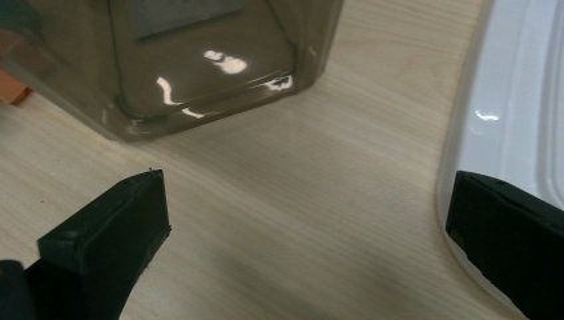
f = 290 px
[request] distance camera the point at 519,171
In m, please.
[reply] 0.126 m
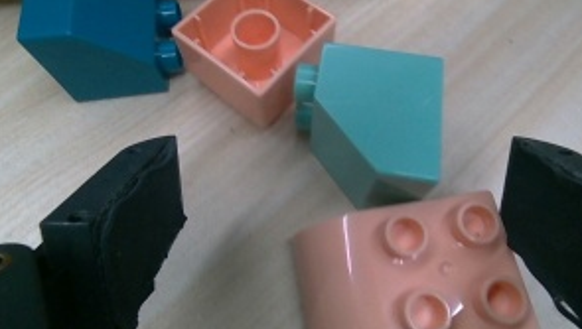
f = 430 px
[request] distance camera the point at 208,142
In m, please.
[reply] 0.128 m
